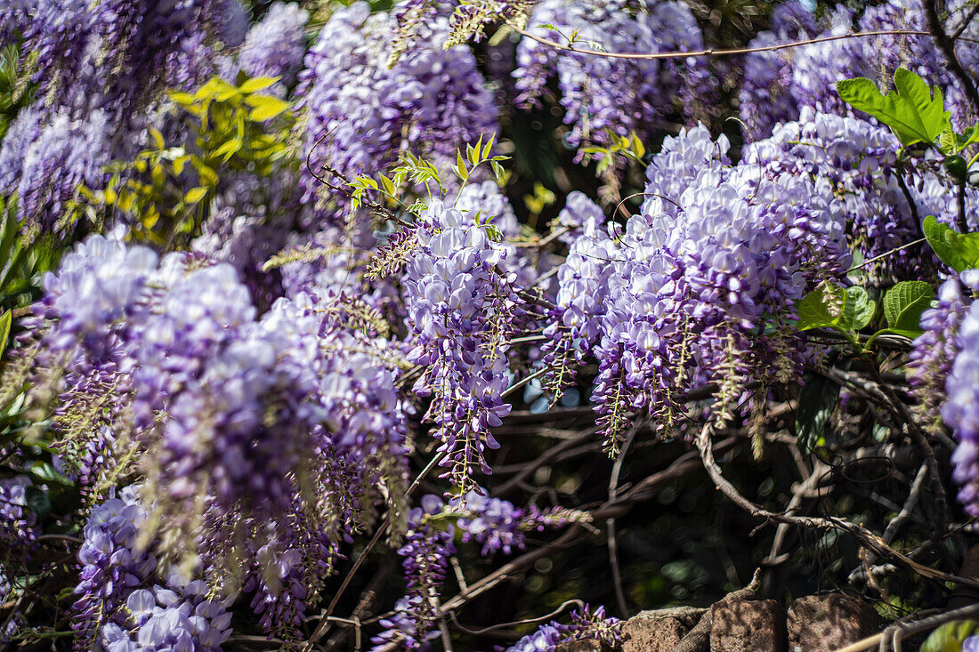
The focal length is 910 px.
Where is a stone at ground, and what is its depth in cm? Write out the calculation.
Location: (829, 622)
Edges: (788, 628), (877, 615)
Apparent span = √((877 - 788)² + (628 - 615)²) = 90 px
Actual span ≈ 7.9 cm
Depth = focal length × actual span / apparent span = 910 × 7.9 / 90 = 79.9 cm
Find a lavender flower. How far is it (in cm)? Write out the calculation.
Location: (459, 334)
Edges: (451, 208), (469, 486)
Apparent span = √((469 - 451)² + (486 - 208)²) = 279 px
Actual span ≈ 23.3 cm
Depth = focal length × actual span / apparent span = 910 × 23.3 / 279 = 76.0 cm
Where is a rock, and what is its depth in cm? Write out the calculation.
Location: (658, 629)
Edges: (623, 641), (704, 610)
Apparent span = √((704 - 623)² + (641 - 610)²) = 87 px
Actual span ≈ 8.4 cm
Depth = focal length × actual span / apparent span = 910 × 8.4 / 87 = 87.9 cm
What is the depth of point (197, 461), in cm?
55.5
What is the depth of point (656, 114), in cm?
114.8
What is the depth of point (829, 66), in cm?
108.8
